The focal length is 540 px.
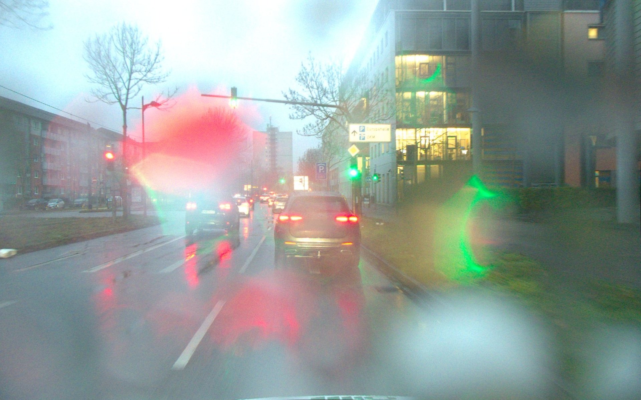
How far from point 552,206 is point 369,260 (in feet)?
53.9

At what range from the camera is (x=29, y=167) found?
6426cm

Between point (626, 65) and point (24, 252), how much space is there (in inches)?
805

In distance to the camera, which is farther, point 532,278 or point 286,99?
point 286,99

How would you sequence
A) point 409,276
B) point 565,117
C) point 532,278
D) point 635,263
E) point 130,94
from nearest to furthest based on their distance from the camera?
point 532,278, point 409,276, point 635,263, point 130,94, point 565,117

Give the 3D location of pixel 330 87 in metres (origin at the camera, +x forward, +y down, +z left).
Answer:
(24.86, -4.81, -0.20)

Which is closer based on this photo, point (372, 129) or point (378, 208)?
point (378, 208)

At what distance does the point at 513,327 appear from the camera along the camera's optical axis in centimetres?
565

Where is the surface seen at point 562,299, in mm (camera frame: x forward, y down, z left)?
(6508, 1182, -2859)

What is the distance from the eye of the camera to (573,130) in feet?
178

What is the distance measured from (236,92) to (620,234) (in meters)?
16.2

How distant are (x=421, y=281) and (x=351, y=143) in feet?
54.1

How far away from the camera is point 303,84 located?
26.8 meters

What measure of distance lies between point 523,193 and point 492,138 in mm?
26617

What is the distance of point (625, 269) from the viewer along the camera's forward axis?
1008cm

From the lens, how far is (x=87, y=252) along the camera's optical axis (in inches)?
560

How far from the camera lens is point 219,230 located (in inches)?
786

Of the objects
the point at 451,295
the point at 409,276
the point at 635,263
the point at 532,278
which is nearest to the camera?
the point at 451,295

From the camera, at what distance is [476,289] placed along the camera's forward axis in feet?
24.5

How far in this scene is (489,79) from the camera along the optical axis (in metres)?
53.8

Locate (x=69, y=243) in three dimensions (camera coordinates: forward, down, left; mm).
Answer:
(16344, 1364, 7764)

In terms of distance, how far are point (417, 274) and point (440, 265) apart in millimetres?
724

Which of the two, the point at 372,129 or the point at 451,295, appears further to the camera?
the point at 372,129
